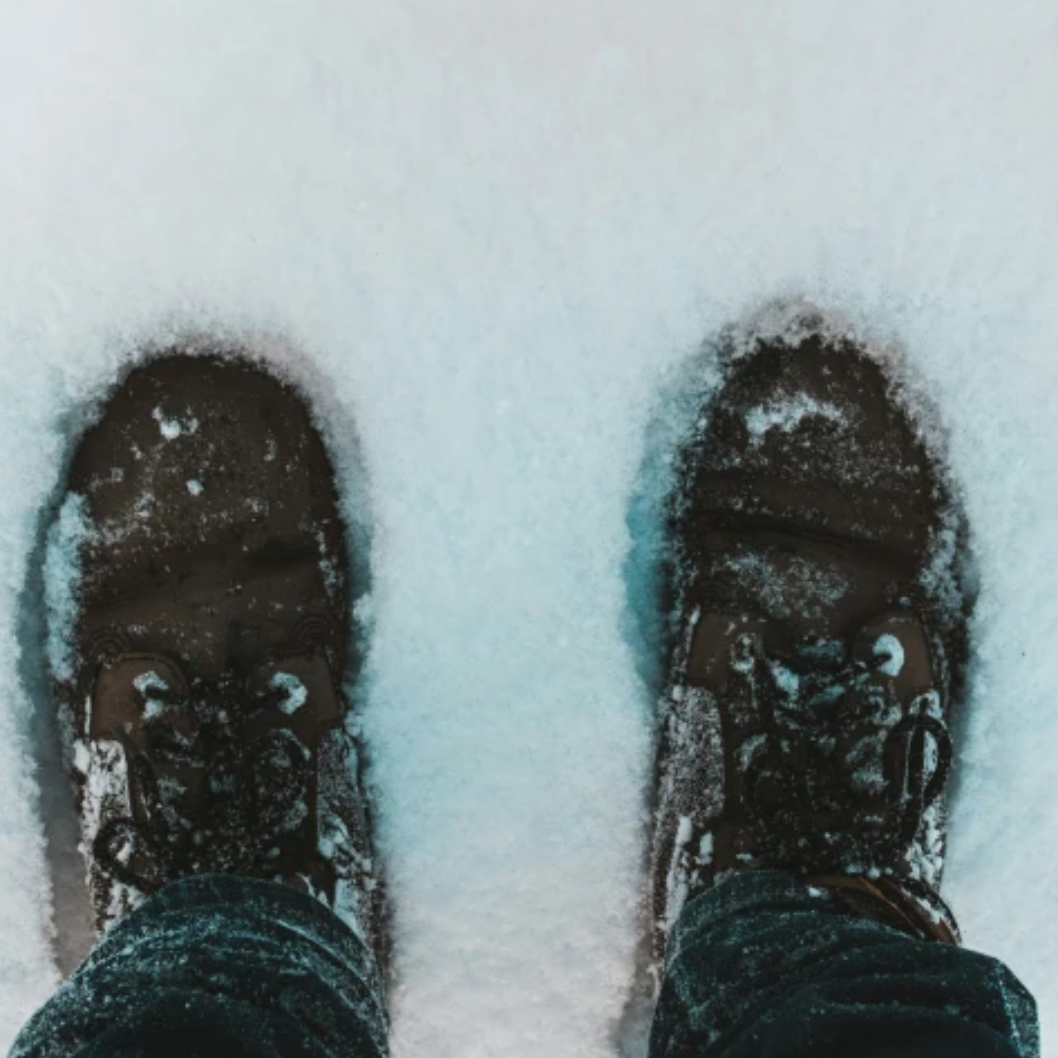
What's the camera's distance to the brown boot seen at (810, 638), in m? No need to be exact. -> 0.54 metres
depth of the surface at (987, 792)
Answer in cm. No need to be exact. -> 56 centimetres
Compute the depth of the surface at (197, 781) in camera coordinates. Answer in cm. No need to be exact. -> 53 centimetres
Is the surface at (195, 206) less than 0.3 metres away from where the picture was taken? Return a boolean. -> false
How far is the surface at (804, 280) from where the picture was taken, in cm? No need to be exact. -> 53 centimetres
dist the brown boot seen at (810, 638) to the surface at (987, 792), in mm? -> 91 millimetres
